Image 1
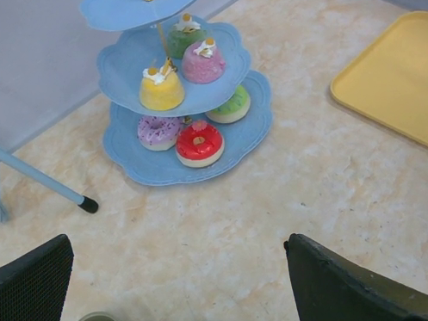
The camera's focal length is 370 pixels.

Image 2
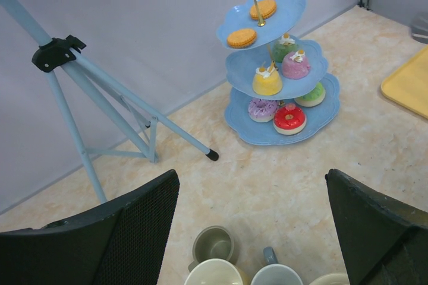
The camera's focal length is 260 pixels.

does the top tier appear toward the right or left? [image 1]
left

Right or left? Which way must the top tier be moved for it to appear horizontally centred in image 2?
left

